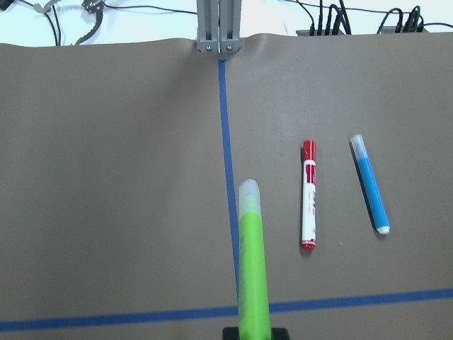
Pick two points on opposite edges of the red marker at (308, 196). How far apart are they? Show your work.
True size: about 14.8 cm
Opposite edges: (308, 140), (308, 250)
Size in the image = 250 - 140 = 110 px
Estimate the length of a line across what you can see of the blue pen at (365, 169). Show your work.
True size: about 13.9 cm
Opposite edges: (356, 134), (384, 234)
Size in the image = sqrt((384 - 356)^2 + (234 - 134)^2) = 104 px
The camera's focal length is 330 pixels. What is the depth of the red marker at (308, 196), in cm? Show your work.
Depth = focal length * true size / size in the image = 330 * 14.8 / 110 = 44.4 cm
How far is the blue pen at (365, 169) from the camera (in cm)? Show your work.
Depth = focal length * true size / size in the image = 330 * 13.9 / 104 = 44.1 cm
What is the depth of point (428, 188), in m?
0.433
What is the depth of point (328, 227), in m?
0.408
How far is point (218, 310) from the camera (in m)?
0.365
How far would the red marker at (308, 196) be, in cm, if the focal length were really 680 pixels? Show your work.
Depth = focal length * true size / size in the image = 680 * 14.8 / 110 = 91.5 cm
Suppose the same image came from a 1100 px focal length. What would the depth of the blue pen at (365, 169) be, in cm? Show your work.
Depth = focal length * true size / size in the image = 1100 * 13.9 / 104 = 147.0 cm
